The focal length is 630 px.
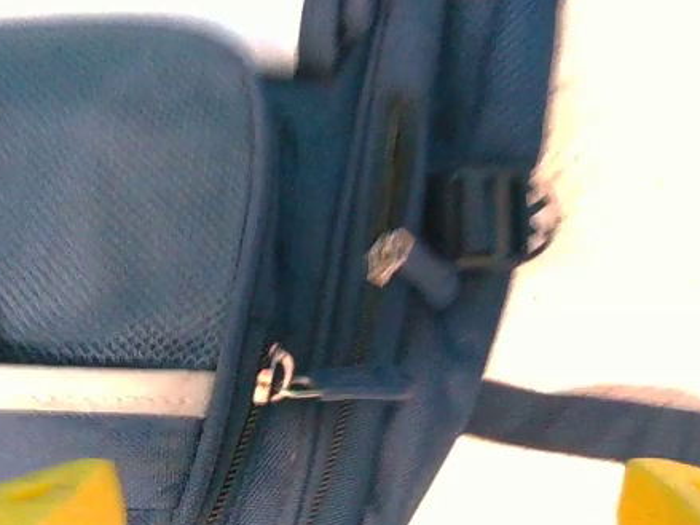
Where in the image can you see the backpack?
(56, 190)

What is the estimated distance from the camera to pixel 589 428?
240 mm

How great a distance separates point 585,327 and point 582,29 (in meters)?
0.134

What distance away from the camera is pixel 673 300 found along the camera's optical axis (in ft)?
0.810

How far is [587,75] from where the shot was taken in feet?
0.890

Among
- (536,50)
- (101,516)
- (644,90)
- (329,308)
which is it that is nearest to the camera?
(101,516)

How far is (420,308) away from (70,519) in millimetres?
128

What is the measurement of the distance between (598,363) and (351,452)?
0.394ft

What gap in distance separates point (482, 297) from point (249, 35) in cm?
11.2

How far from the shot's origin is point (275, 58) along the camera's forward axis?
0.652 ft

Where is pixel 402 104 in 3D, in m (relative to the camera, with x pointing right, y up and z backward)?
(0.016, 0.049, -0.192)

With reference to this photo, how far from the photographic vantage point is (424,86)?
0.645 feet

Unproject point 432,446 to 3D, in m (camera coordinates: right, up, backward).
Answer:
(0.026, -0.057, -0.195)

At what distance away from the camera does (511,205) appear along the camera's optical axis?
0.637ft

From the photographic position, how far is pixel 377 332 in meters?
0.183

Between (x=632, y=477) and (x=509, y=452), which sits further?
(x=509, y=452)

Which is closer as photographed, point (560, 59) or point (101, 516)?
point (101, 516)

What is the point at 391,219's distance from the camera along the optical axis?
0.185m
